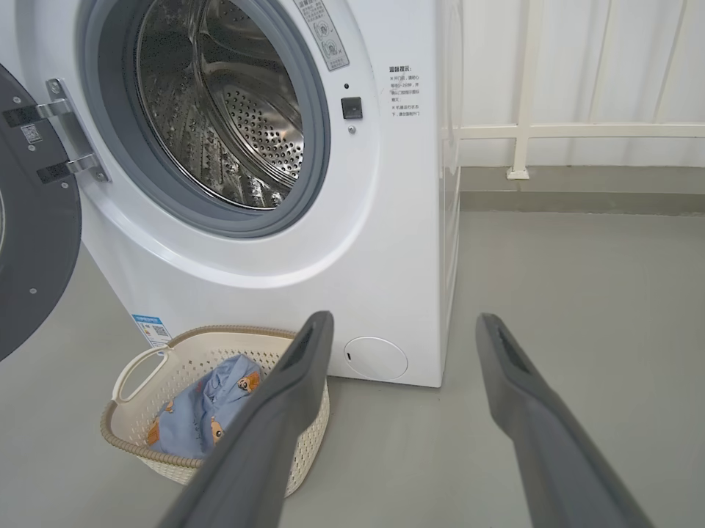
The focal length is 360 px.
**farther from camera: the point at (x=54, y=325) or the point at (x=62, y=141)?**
the point at (x=54, y=325)

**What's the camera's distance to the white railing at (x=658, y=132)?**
around 948 mm

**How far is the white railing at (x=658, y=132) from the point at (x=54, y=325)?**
around 1673 mm

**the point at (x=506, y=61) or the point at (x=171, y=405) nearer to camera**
the point at (x=171, y=405)

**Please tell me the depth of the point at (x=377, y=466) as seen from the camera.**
around 510 mm

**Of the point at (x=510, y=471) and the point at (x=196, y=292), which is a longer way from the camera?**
the point at (x=196, y=292)

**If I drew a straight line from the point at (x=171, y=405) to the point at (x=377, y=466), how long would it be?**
around 311 mm

